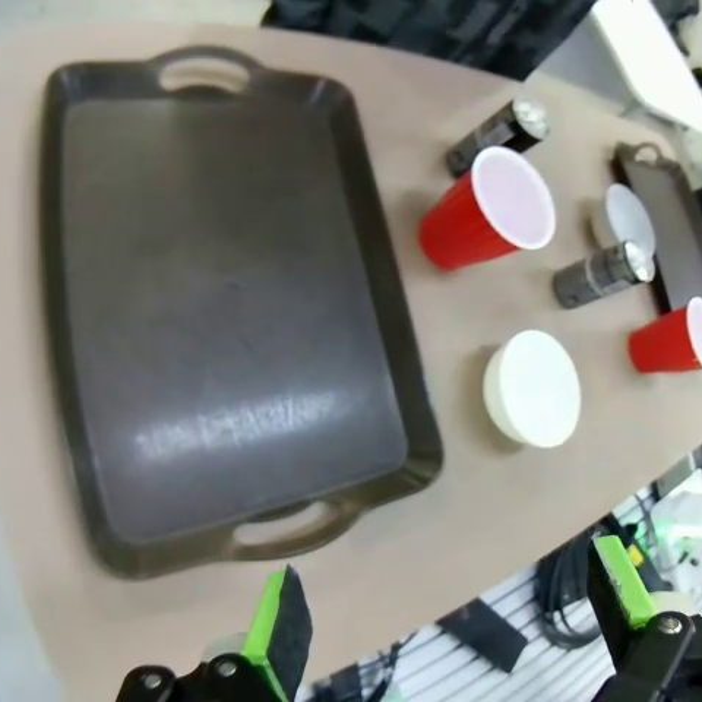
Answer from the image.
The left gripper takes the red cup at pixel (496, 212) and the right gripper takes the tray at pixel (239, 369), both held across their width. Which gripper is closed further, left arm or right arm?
Left arm.
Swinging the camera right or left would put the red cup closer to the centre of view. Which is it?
Right.
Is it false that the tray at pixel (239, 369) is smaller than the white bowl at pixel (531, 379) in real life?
Yes.
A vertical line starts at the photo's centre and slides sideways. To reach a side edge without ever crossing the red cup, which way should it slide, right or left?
Left.
